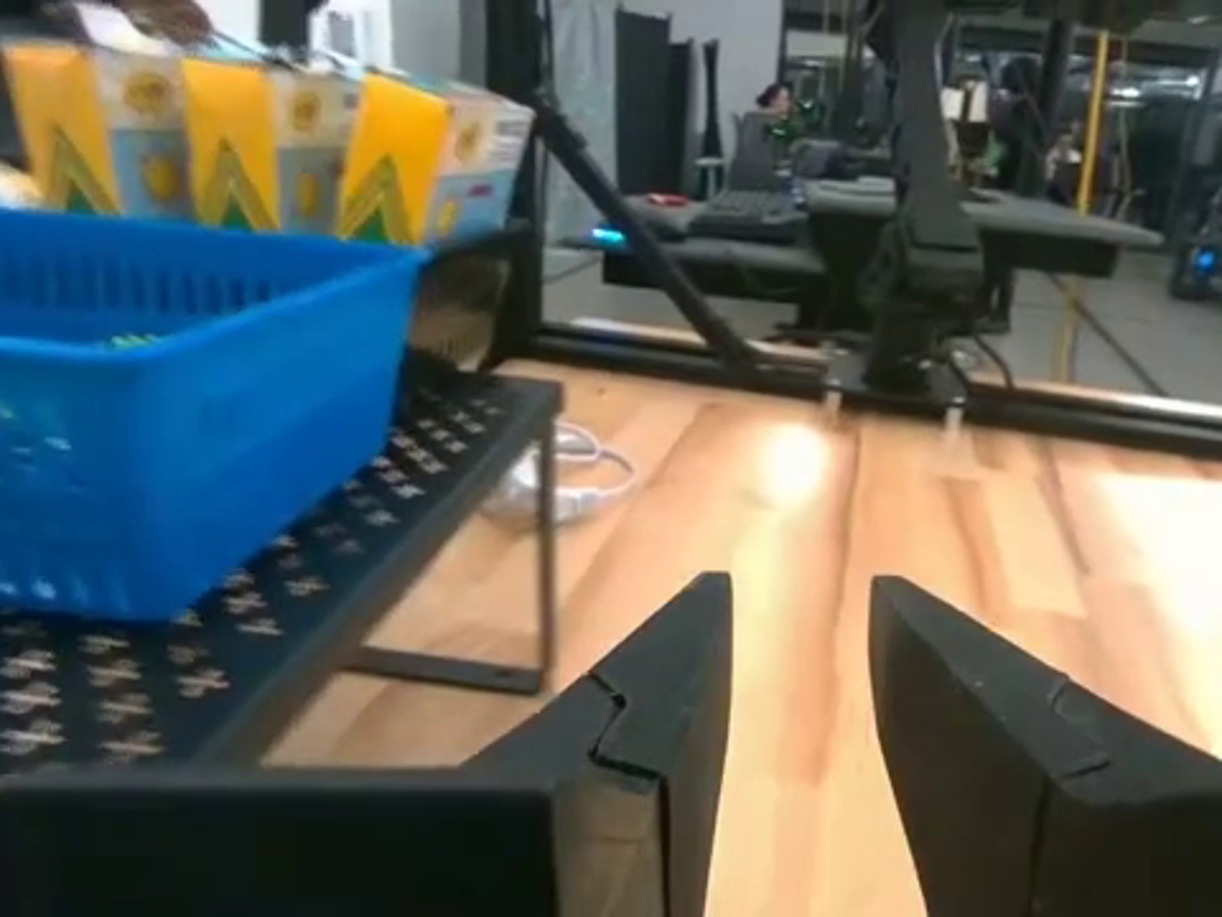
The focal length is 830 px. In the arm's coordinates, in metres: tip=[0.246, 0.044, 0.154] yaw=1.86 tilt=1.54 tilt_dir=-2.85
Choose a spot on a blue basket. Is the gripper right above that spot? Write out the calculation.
Blue basket: pixel (128, 462)
Going straight down, the gripper lands: below the image
Gap right in the image: about -0.106 m
Gap up in the image: about 0.024 m
Image right, in the arm's axes = (cos(yaw), sin(yaw)) = (cos(1.86), sin(1.86)) = (-0.285, 0.958)
Image up, in the arm's axes = (-sin(yaw), cos(yaw)) = (-0.958, -0.285)
Move = gap right * image right + gap up * image up = -0.106 * (-0.285, 0.958) + 0.024 * (-0.958, -0.285) = (0.007, -0.108) m
Target = tip + move = (0.246, 0.044) + (0.007, -0.108) = (0.253, -0.064) m
Length of the move = sqrt(0.007^2 + (-0.108)^2) = 0.108 m
Lined up (within 0.02 m)? 0.108 >= 0.02, so no
